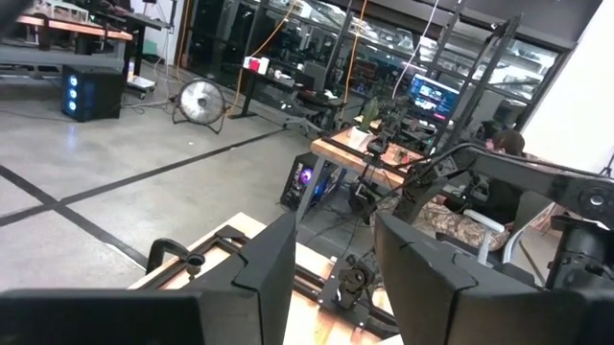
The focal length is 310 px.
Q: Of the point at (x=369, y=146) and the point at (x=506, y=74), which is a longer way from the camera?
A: point at (x=506, y=74)
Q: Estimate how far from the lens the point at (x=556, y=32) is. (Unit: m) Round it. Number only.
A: 3.7
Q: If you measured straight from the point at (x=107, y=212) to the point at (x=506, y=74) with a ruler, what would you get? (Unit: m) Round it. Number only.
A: 4.9
